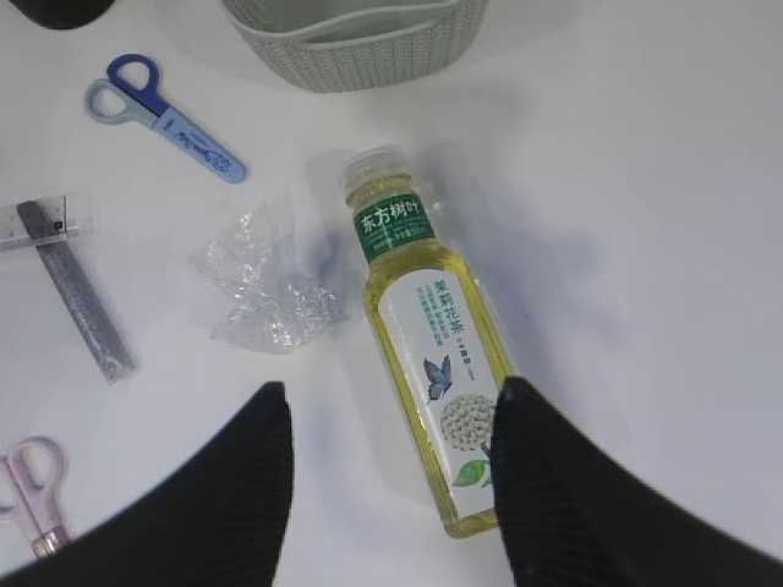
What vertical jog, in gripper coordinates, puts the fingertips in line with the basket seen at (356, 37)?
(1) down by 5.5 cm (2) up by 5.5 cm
(2) up by 5.5 cm
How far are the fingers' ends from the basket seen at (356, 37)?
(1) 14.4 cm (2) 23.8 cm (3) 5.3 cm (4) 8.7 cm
(2) 23.8 cm
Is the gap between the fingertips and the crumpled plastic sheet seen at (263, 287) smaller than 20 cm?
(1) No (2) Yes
(1) No
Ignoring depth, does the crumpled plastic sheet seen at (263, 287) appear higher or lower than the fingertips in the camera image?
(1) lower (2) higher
(2) higher
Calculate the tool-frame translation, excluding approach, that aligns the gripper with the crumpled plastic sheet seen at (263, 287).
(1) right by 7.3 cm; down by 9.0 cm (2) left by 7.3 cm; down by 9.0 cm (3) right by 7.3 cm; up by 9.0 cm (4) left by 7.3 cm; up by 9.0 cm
(2) left by 7.3 cm; down by 9.0 cm
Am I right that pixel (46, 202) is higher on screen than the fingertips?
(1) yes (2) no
(1) yes
